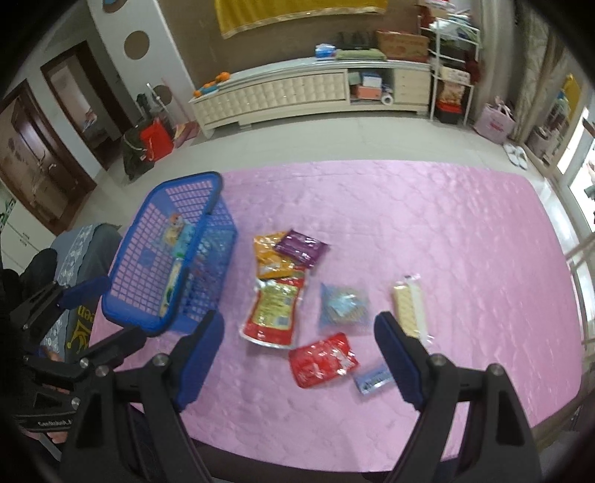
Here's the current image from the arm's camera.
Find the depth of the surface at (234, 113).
About 131.0 cm.
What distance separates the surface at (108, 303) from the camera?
About 24.5 cm.
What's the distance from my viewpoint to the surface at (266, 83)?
About 112.0 cm.
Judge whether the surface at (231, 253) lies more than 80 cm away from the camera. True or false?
False.
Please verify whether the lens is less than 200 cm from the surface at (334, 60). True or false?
True.
